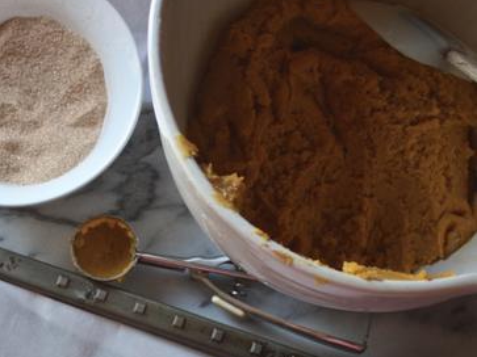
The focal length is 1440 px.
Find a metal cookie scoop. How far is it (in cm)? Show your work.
Position in the image: (122, 255)
Endpoints: (72, 234), (364, 347)
Apparent span = √((364 − 72)² + (347 − 234)²) = 313 px
Real span ≈ 18.9 cm
Distance from the camera = focal length × real span / apparent span = 1440 × 18.9 / 313 = 87.0 cm
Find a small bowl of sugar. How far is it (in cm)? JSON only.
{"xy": [16, 85], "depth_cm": 87.7}
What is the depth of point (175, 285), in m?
0.877
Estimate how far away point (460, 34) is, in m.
0.826
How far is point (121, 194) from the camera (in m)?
0.886
